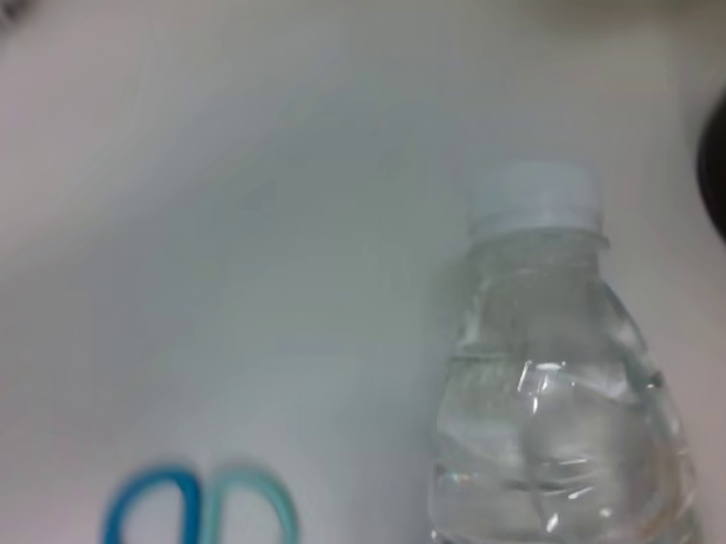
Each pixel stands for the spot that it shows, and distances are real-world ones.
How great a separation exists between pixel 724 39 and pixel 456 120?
0.305ft

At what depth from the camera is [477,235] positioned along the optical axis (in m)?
0.235

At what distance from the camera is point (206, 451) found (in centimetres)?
22.2

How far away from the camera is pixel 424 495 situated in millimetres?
215

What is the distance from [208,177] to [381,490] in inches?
4.46

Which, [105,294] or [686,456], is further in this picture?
[105,294]

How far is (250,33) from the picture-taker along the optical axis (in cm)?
26.6

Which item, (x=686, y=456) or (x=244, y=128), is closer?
(x=686, y=456)

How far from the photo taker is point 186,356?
23.2 cm

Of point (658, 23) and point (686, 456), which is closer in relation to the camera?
point (686, 456)

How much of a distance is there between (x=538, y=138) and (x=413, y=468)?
0.368ft

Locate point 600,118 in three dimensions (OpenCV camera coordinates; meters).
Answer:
(0.077, -0.050, 0.249)

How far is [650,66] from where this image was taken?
0.833ft

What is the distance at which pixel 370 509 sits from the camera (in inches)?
8.44

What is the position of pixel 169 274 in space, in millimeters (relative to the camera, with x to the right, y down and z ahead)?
(-61, 1, 240)

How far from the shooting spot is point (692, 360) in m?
0.221

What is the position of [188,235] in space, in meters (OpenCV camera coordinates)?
(-0.056, -0.012, 0.244)

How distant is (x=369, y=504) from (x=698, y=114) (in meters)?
0.160

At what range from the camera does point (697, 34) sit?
10.10 inches

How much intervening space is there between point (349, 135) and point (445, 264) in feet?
0.179

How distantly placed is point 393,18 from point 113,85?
0.099 m
